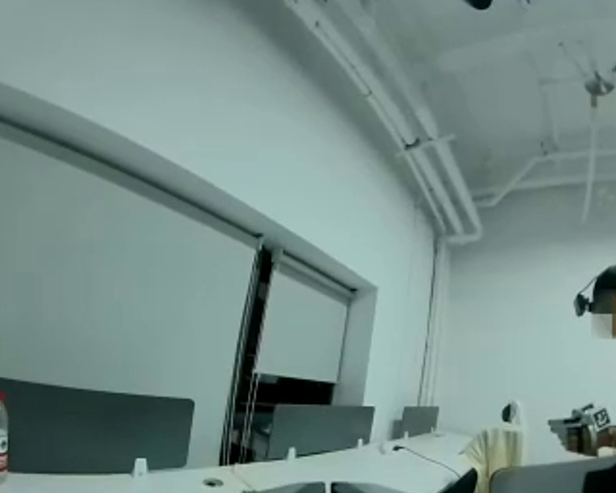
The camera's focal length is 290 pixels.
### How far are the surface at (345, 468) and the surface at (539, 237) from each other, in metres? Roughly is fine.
Roughly 2.77m in a straight line.

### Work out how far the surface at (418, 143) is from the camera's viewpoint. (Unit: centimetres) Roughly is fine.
Around 201cm.

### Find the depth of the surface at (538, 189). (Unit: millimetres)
2643mm.

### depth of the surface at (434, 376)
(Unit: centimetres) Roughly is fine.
Estimated at 230cm.

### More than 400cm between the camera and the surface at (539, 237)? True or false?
False.

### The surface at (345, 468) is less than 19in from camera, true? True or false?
False.

